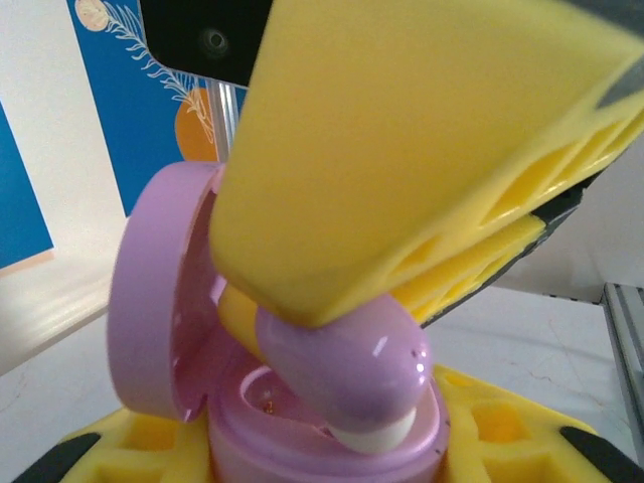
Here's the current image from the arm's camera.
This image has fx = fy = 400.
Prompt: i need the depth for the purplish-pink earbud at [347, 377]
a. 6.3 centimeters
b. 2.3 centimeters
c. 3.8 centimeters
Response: c. 3.8 centimeters

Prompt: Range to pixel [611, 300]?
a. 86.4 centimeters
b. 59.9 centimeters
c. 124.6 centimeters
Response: b. 59.9 centimeters

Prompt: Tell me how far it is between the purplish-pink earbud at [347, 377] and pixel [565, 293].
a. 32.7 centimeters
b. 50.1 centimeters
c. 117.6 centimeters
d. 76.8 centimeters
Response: d. 76.8 centimeters

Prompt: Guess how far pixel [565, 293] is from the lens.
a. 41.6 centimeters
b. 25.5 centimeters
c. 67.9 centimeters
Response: c. 67.9 centimeters

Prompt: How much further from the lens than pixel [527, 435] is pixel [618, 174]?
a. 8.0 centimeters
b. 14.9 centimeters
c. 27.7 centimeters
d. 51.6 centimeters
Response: d. 51.6 centimeters

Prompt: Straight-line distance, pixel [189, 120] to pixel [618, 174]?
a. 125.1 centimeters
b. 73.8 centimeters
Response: b. 73.8 centimeters

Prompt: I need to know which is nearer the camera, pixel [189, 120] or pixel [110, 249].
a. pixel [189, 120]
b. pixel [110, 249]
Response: b. pixel [110, 249]

